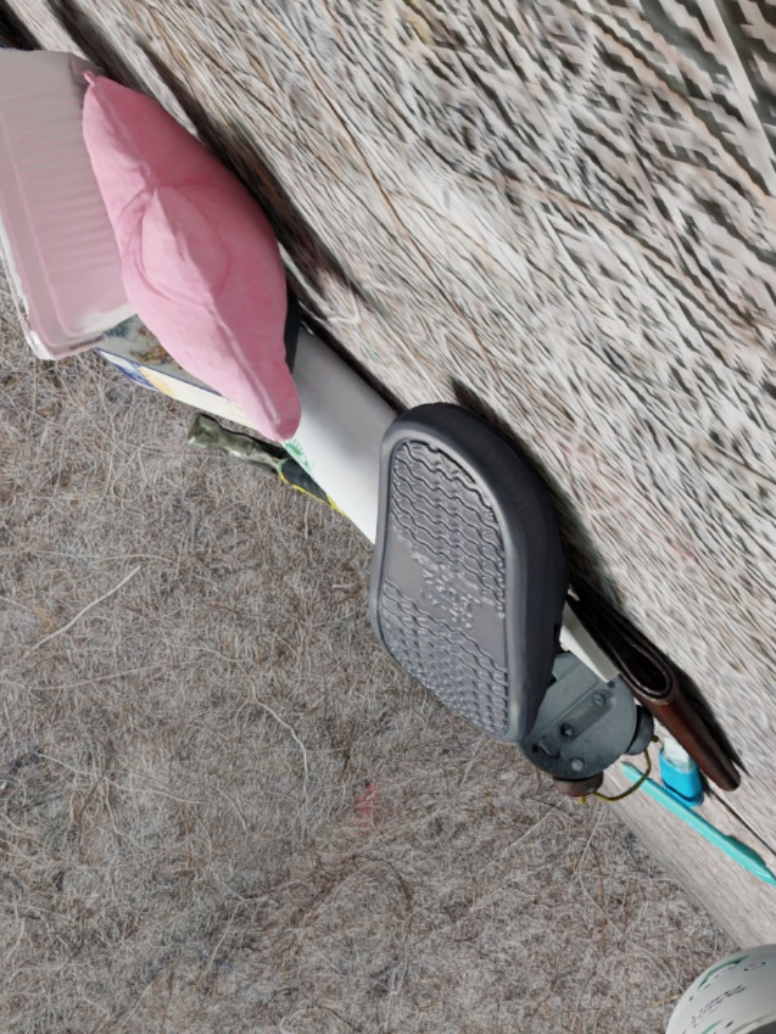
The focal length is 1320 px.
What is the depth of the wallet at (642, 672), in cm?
70.6
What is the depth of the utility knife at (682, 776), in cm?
89.4
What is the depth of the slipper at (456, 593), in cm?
66.6
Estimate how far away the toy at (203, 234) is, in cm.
64.0
